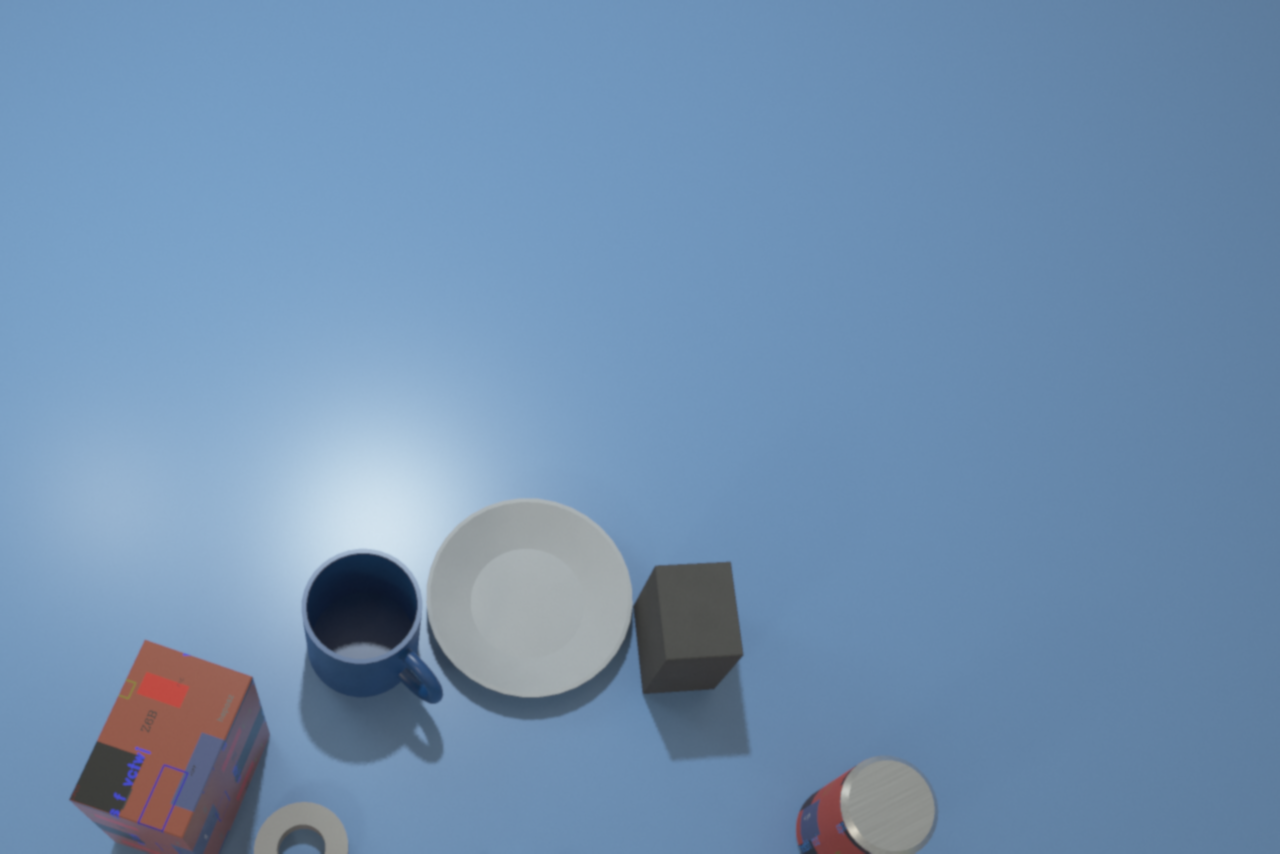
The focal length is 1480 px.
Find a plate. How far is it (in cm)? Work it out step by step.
Pixel: (529, 597)
Endpoints: (529, 498), (529, 696)
Apparent size = 696 − 498 = 198 px
Physical size ≈ 14.9 cm
Distance = focal length × physical size / apparent size = 1480 × 14.9 / 198 = 111.4 cm
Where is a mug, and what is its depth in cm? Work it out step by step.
Pixel: (366, 625)
Endpoints: (348, 550), (380, 693)
Apparent size = √((380 − 348)² + (693 − 550)²) = 147 px
Physical size ≈ 10.6 cm
Distance = focal length × physical size / apparent size = 1480 × 10.6 / 147 = 106.7 cm
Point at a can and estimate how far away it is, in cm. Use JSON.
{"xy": [870, 811], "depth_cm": 95.4}
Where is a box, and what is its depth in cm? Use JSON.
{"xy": [174, 755], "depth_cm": 85.6}
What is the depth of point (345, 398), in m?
1.141
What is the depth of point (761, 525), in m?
1.155
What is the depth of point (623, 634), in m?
1.077
